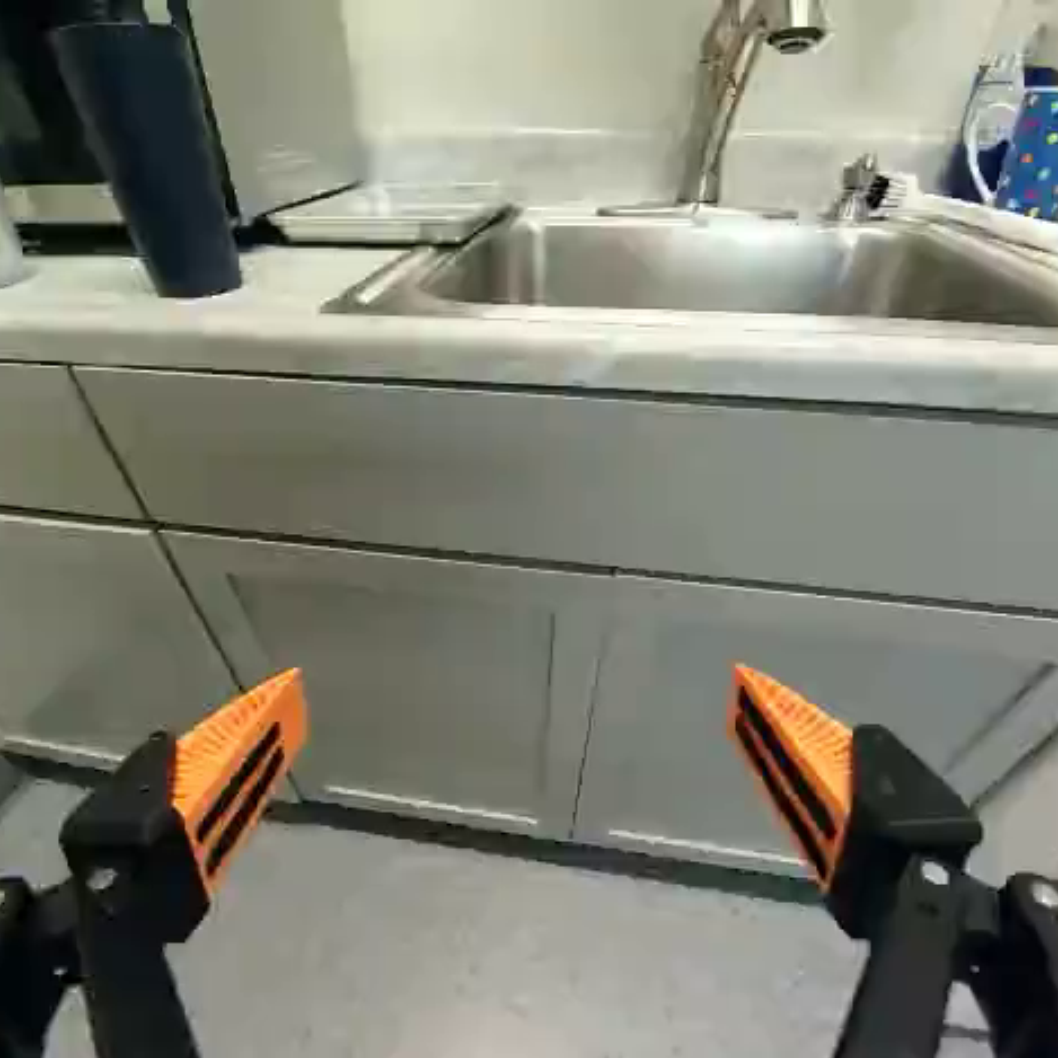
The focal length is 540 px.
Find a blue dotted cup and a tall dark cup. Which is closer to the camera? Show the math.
Blue dotted cup: at (1056, 150), depth ≈ 55.0 cm
Tall dark cup: at (150, 159), depth ≈ 36.7 cm
Compare the depths: 36.7 < 55.0
Answer: tall dark cup
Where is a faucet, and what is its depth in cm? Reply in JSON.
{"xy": [718, 102], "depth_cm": 60.4}
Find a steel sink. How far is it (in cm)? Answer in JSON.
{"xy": [718, 267], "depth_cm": 70.6}
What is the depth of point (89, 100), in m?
0.342
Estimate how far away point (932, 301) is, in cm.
59.5
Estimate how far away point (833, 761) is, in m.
0.129
